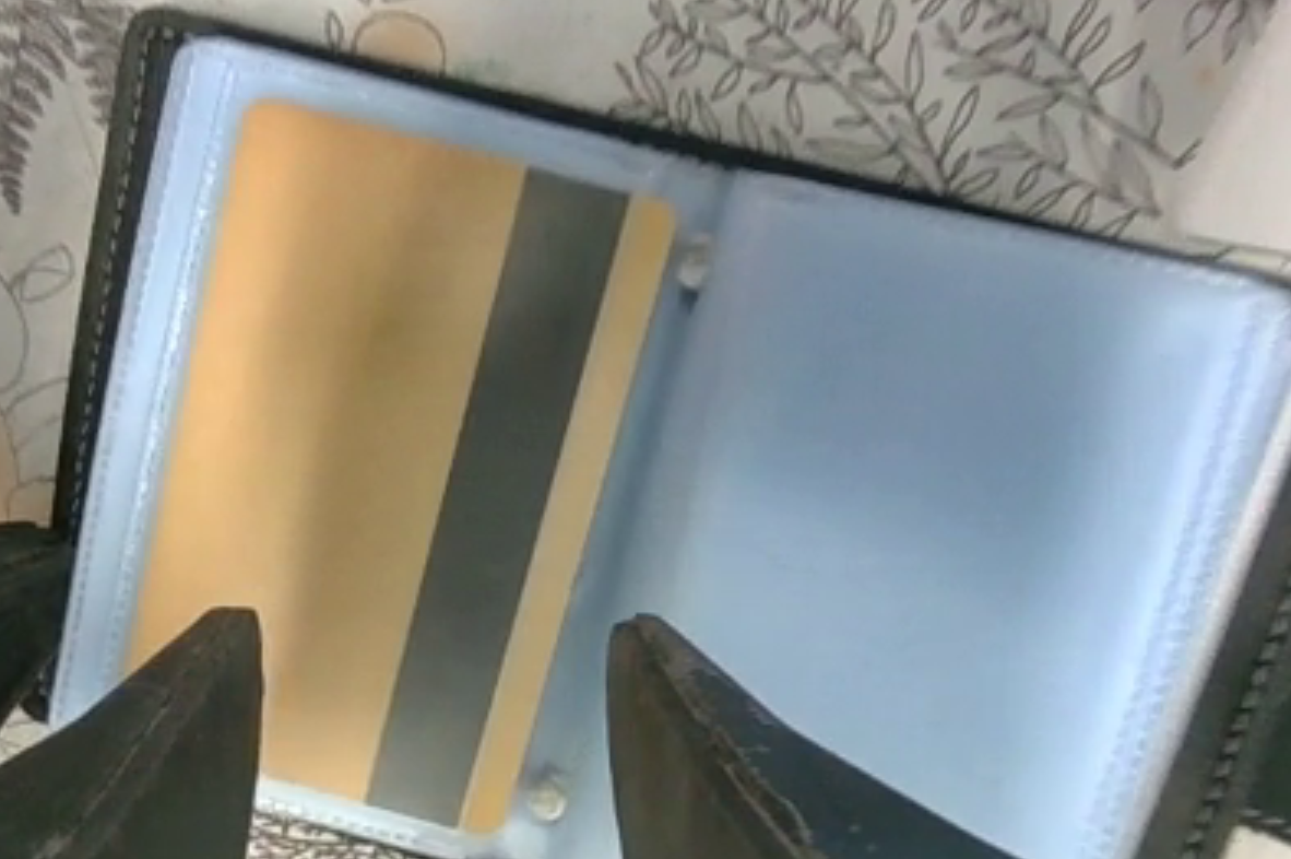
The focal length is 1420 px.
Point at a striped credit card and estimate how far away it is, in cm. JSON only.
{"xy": [430, 280], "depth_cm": 17.9}
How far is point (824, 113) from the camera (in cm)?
17.2
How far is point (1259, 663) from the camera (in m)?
0.166
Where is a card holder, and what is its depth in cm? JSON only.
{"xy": [545, 375], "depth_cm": 17.8}
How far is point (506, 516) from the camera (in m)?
0.182
